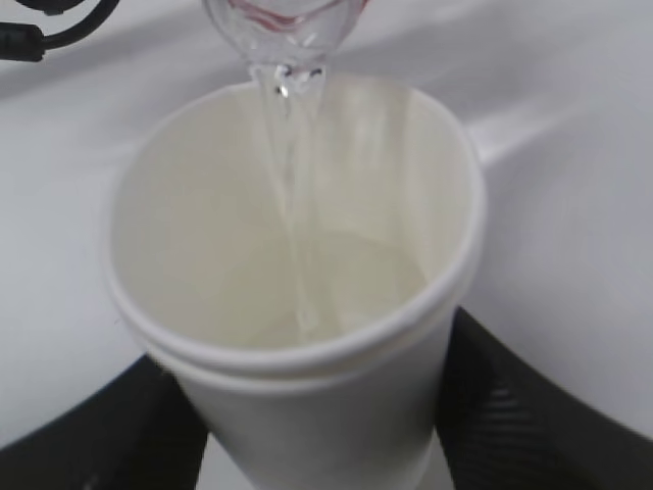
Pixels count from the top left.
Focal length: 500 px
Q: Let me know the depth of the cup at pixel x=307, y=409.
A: 0.078 metres
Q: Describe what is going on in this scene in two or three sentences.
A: A clear stream of liquid is being poured from a transparent container at the top of the view into a white cup. The cup sits between the dark fingers of a gripper, above a plain pale surface. Part of a black cable or similar object shows in the top left corner.
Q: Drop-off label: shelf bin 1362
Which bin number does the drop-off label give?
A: Bin 1362
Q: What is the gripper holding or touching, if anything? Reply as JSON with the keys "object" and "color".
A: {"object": "cup", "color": "white"}
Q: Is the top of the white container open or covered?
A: Open
